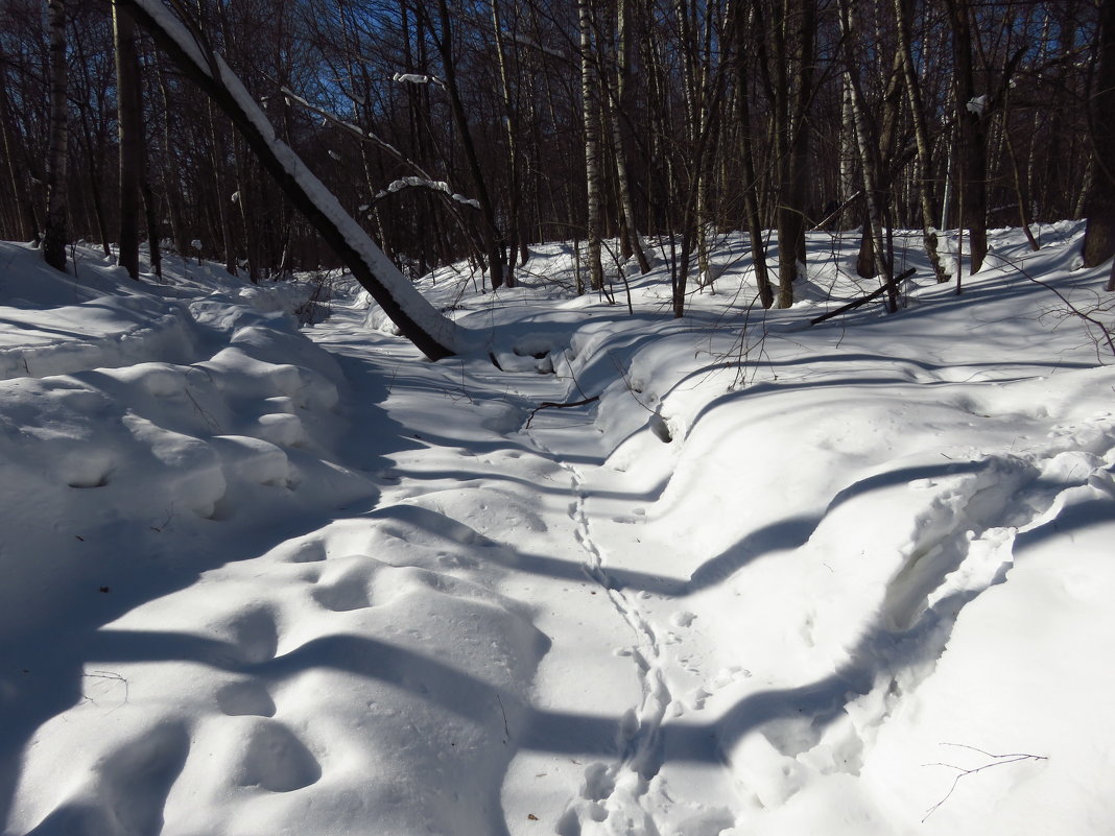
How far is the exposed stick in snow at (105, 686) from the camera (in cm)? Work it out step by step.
Opposite edges: (81, 688), (129, 688)
True size ≈ 14.7 cm
Size in pixels = 129 - 81 = 48 px
Focal length ≈ 620 px
Distance = focal length × true size / size in pixels = 620 × 14.7 / 48 = 189.9 cm
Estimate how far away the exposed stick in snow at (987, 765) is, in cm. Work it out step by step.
Opposite edges: (920, 818), (1047, 756)
True size ≈ 33.4 cm
Size in pixels = √((1047 - 920)² + (818 - 756)²) = 141 px
Distance = focal length × true size / size in pixels = 620 × 33.4 / 141 = 146.9 cm
